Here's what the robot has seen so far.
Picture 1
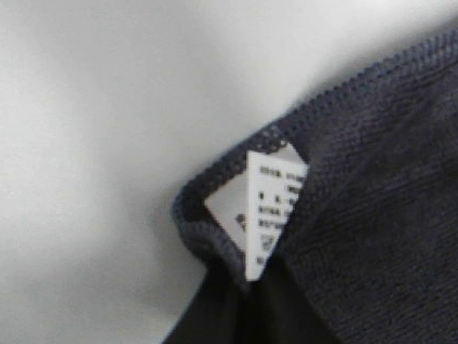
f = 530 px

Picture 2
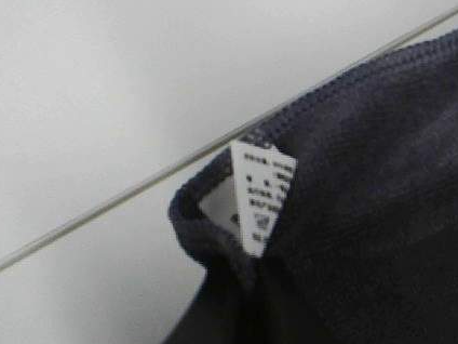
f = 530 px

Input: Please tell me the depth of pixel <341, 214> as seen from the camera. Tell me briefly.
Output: Around 7.9 inches.
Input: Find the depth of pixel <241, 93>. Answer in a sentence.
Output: It's roughly 9.4 inches from the lens.
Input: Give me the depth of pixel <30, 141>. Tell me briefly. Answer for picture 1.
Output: 4.8 inches, roughly.
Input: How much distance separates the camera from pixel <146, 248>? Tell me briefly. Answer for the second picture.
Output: Maybe 8.7 inches.
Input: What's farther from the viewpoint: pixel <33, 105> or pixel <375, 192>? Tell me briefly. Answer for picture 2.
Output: Pixel <33, 105>.
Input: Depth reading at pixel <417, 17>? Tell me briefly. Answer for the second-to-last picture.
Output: Estimated at 5.3 inches.
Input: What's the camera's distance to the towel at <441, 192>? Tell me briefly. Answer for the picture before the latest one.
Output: 5.3 inches.
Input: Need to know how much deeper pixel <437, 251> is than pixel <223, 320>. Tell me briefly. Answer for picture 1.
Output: 1.8 inches farther.
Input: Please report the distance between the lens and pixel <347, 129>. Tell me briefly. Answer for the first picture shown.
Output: Around 5.0 inches.
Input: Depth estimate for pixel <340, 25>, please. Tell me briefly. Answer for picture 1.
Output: Somewhere near 5.1 inches.
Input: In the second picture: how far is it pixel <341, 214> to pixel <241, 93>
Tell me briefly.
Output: 2.9 inches
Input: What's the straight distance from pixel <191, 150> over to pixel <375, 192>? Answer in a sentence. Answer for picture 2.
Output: I get 3.2 inches.
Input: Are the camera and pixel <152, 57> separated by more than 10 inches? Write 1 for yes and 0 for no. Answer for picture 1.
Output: 0
